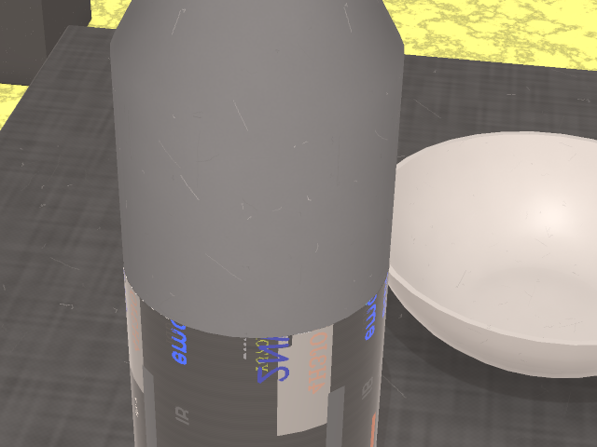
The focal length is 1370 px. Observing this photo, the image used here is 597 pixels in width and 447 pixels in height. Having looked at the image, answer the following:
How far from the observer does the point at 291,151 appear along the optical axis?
380mm

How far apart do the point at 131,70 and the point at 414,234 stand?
32.7 cm

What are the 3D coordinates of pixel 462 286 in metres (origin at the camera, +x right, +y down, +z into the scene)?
(0.083, 0.032, 0.690)

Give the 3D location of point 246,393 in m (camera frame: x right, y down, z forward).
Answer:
(-0.016, 0.054, 0.429)

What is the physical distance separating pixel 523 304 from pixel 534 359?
0.309ft

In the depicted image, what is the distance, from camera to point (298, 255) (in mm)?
401

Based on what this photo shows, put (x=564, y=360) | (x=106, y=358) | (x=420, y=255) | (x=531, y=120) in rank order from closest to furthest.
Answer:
(x=564, y=360) < (x=106, y=358) < (x=420, y=255) < (x=531, y=120)

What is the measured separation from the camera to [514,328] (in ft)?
2.18

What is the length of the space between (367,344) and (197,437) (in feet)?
0.21

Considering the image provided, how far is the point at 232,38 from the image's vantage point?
37.1 centimetres

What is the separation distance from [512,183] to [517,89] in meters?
0.16

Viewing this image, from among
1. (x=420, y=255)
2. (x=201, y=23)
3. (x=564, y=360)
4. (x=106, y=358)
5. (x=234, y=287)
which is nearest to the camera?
(x=201, y=23)

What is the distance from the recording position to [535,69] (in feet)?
2.94

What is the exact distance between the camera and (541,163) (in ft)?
2.37

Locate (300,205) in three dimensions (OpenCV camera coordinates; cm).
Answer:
(0.1, -0.5, 39.1)

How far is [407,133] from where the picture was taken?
2.700 feet

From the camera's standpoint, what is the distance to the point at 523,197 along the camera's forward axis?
2.371ft

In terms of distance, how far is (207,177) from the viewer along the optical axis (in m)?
0.39

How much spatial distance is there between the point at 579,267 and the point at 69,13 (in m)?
1.73

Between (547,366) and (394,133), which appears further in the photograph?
(547,366)

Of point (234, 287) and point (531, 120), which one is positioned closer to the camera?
point (234, 287)

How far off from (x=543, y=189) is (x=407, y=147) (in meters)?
0.11

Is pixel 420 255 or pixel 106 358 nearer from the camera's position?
pixel 106 358
